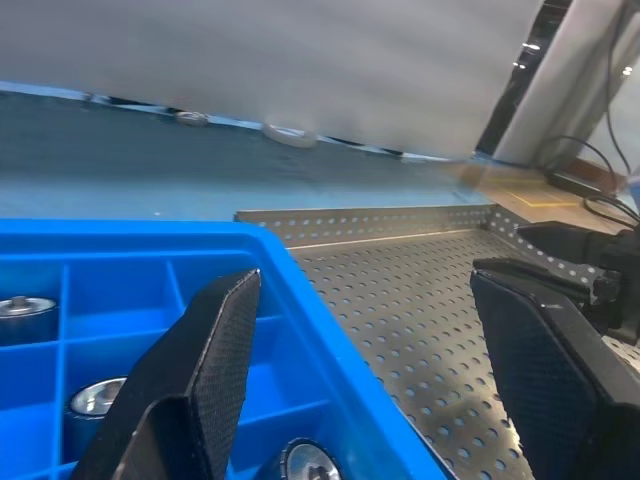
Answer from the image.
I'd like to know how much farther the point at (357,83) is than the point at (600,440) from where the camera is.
599 mm

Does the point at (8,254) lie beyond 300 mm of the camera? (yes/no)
no

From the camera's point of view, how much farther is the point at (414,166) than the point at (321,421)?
568 mm

